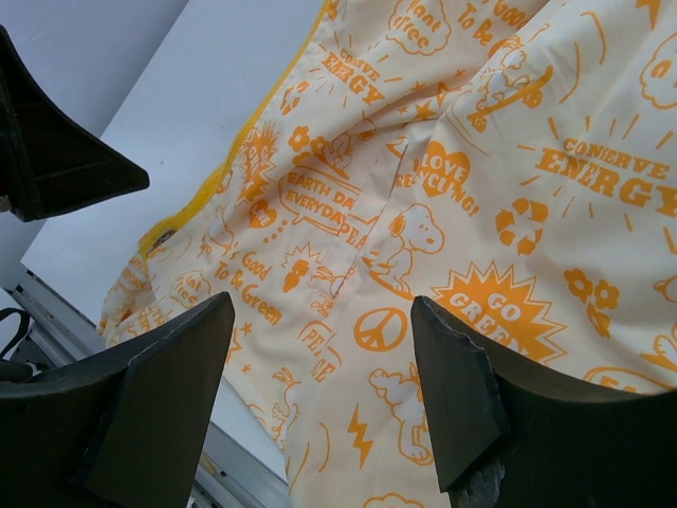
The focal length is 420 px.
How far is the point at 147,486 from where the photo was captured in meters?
0.09

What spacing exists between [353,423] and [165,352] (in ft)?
0.45

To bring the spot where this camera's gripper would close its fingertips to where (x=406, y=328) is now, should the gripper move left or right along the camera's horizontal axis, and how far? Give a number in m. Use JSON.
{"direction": "right", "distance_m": 0.044}

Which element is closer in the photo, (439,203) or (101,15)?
(439,203)

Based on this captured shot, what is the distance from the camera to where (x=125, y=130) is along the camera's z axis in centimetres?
65.2

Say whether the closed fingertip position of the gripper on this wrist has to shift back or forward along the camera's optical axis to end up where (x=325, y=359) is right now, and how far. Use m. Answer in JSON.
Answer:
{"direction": "forward", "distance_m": 0.082}

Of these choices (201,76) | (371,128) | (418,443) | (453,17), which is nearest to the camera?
(418,443)

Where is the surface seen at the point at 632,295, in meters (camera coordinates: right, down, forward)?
(0.118, 0.014, 0.165)

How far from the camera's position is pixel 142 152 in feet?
1.90

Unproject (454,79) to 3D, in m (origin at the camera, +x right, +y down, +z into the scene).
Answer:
(0.069, -0.107, 0.245)

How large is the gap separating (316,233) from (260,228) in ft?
0.14

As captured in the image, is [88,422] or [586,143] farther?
[586,143]

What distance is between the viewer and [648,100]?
0.15 meters

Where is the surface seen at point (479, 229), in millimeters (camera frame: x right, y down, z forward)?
(80, -18, 235)

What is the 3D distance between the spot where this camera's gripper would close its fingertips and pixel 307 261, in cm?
14.6

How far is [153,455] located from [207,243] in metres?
0.27

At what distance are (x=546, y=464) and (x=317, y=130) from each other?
245 millimetres

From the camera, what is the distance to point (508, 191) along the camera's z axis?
0.712 ft

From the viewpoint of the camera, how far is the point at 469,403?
0.09 metres

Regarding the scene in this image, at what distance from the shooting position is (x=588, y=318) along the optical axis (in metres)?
0.19

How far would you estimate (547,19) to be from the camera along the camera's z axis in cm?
19.9

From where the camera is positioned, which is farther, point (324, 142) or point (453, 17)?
point (324, 142)

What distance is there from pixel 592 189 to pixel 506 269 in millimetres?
64

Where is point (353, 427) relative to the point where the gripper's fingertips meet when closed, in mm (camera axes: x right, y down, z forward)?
(14, 67, 57)

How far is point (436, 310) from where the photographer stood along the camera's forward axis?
127 mm

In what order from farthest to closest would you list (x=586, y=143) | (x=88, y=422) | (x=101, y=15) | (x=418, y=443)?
1. (x=101, y=15)
2. (x=418, y=443)
3. (x=586, y=143)
4. (x=88, y=422)

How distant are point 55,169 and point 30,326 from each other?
1.347ft
